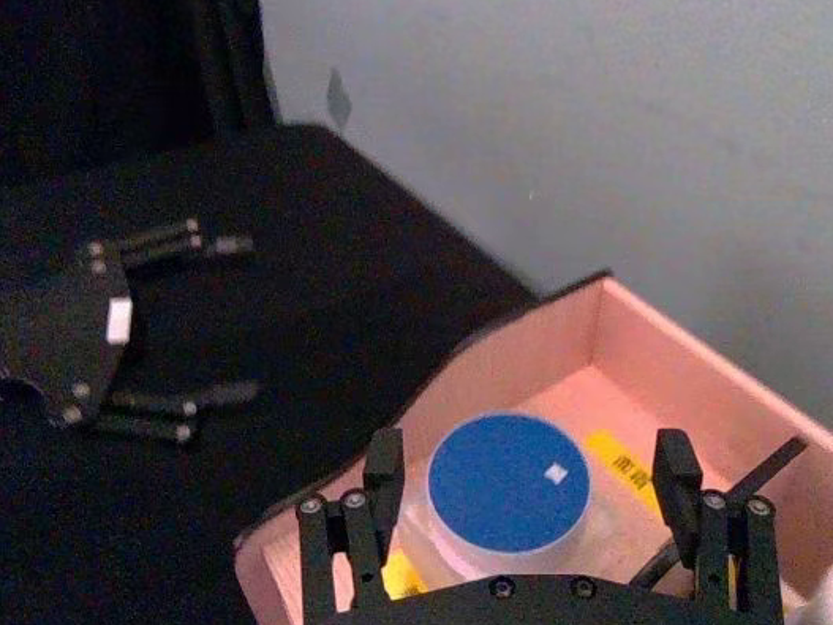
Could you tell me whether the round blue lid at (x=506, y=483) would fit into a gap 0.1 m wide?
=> Yes.
